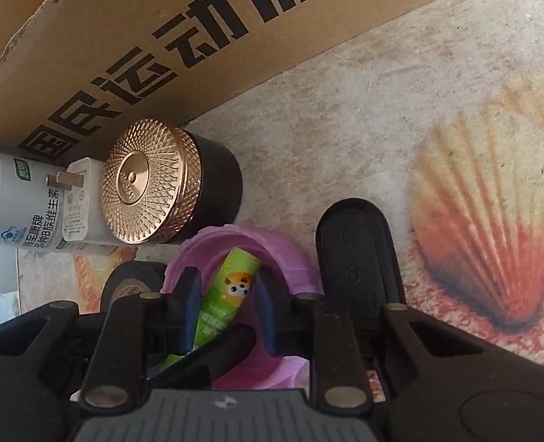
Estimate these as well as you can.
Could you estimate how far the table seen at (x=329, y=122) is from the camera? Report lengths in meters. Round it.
Approx. 0.17 m.
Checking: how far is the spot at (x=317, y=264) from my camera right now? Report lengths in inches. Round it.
Approx. 7 in.
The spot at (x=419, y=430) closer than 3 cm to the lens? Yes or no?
No.
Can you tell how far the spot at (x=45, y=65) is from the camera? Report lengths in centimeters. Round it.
Approx. 14 cm.
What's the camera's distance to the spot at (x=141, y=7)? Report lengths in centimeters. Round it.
Approx. 12 cm.
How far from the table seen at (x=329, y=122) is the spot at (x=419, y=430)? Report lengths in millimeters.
Approx. 142 mm.
